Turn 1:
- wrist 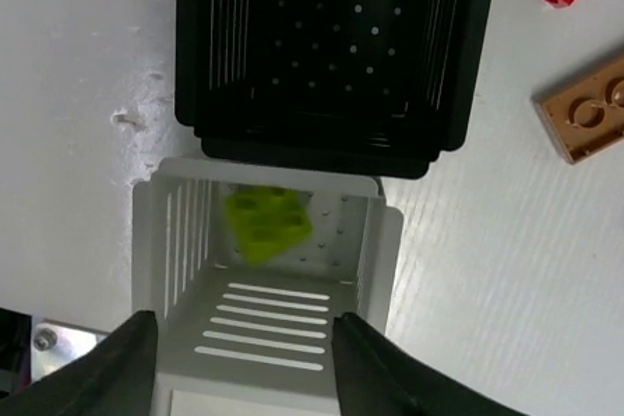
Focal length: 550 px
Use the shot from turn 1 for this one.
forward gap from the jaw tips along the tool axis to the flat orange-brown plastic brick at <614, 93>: 11.8 centimetres
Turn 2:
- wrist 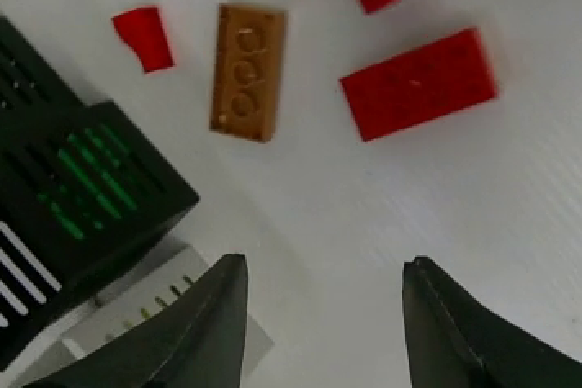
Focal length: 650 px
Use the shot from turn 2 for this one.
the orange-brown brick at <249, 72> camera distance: 31.5 centimetres
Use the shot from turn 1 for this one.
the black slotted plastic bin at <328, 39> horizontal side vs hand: right
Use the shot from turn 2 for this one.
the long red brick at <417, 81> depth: 27.8 centimetres
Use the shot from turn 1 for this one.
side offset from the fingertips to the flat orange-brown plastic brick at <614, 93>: right: 15.9 centimetres
